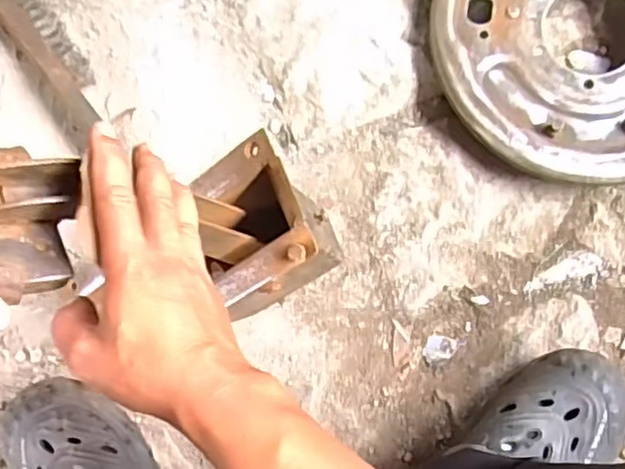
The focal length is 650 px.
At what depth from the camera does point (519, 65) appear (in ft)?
2.205

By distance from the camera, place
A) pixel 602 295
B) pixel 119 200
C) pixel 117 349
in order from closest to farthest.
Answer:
pixel 117 349, pixel 119 200, pixel 602 295

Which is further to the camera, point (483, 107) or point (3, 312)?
point (483, 107)

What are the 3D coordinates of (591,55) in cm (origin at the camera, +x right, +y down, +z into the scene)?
(28.0, -17.1, 71.0)

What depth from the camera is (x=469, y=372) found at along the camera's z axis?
0.616m

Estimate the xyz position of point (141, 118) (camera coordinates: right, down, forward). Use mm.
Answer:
(-173, -110, 696)

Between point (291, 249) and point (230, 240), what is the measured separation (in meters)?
0.054

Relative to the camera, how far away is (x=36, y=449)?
54.1 centimetres

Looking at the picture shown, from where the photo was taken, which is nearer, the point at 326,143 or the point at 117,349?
the point at 117,349

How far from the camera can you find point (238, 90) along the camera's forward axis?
0.697m

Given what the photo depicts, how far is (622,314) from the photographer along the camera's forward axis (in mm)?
629

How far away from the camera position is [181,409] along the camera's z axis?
30.3cm

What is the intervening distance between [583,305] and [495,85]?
0.743 feet

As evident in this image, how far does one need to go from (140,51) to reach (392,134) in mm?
266

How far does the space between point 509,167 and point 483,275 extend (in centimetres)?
11.1

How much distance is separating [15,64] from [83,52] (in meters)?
0.070

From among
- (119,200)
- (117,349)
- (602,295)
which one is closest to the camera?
(117,349)

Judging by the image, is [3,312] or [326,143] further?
[326,143]

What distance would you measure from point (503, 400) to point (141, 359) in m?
0.364

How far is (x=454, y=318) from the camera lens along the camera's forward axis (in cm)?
63.8

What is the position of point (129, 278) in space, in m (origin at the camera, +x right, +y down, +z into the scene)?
(-0.092, 0.024, 0.330)

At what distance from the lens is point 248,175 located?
1.637 feet

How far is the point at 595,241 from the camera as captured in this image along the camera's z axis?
65.4 centimetres
